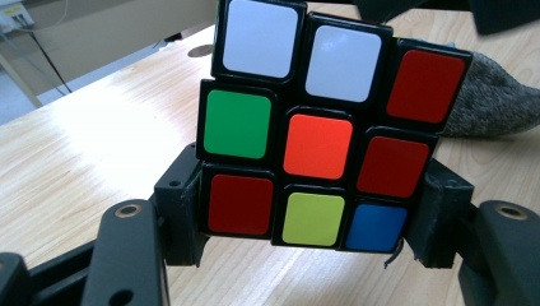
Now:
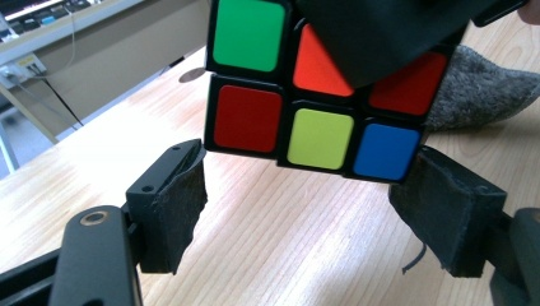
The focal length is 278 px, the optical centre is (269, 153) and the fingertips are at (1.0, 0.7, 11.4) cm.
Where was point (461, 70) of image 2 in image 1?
[484, 82]
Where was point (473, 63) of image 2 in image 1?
[496, 76]
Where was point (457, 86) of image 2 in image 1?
[479, 96]
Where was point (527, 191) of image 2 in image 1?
[534, 201]
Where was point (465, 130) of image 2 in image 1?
[478, 139]
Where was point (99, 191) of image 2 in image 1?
[94, 162]
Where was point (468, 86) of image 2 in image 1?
[489, 97]
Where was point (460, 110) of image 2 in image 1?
[478, 119]
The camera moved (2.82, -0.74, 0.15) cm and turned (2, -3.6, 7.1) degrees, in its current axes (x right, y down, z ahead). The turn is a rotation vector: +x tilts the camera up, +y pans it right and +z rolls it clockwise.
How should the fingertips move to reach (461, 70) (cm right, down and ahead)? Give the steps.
Match in image 1: (484, 82)
Lens distortion: small
Without the rotation = (484, 82) rotated by (-2, 3.6, -7.1) degrees = (500, 61)
Shift in x = 500 - 461 = 39 px
Pixels from centre = 500 - 269 = 231 px
Depth = (focal length × move right - pixels from centre × move ahead) / shift = (278 × 2.82 - 231 × 0.15) / 39 = (783.96 - 34.65) / 39 = 749.31 / 39 = 19.2 cm
Right of the camera ≈ 13.4 cm
Down from the camera ≈ -5.8 cm
Offset = (right, down, depth) - fingertips = (13.4, -5.8, 19.2) - (1.0, 0.7, 11.4) = (12.4, -6.5, 7.8) cm
Would the fingertips close on that exact spot? no
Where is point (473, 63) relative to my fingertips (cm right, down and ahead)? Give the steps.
Match in image 1: (496, 76)
Lens distortion: small
Without the rotation = (496, 76) rotated by (-2, 3.6, -7.1) degrees = (512, 53)
Shift in x = 512 - 473 = 39 px
Pixels from centre = 512 - 269 = 243 px
Depth = (focal length × move right - pixels from centre × move ahead) / shift = (278 × 2.82 - 243 × 0.15) / 39 = (783.96 - 36.45) / 39 = 747.51 / 39 = 19.2 cm
Right of the camera ≈ 14.3 cm
Down from the camera ≈ -6.3 cm
Offset = (right, down, depth) - fingertips = (14.3, -6.3, 19.2) - (1.0, 0.7, 11.4) = (13.3, -7.0, 7.8) cm
Would the fingertips close on that exact spot? no
